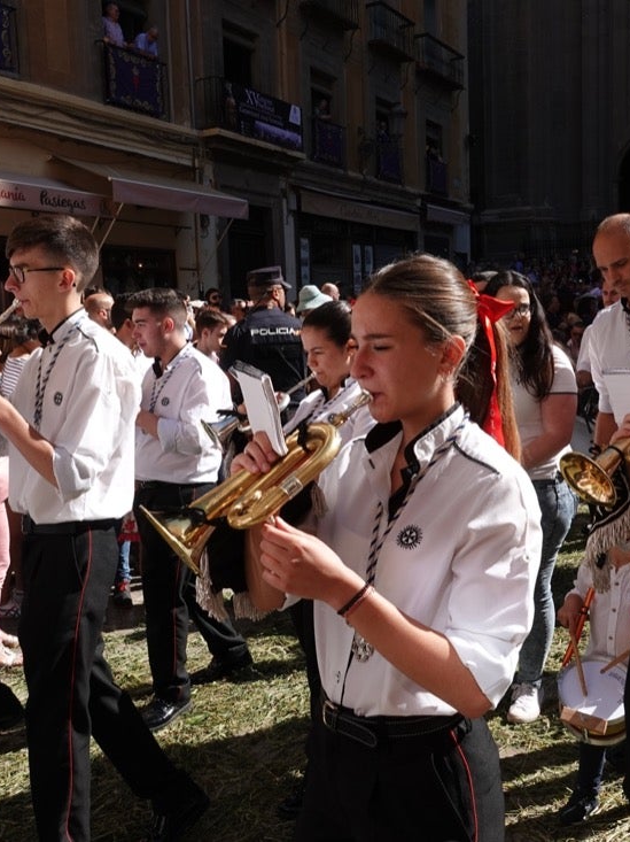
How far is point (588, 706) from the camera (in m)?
2.863
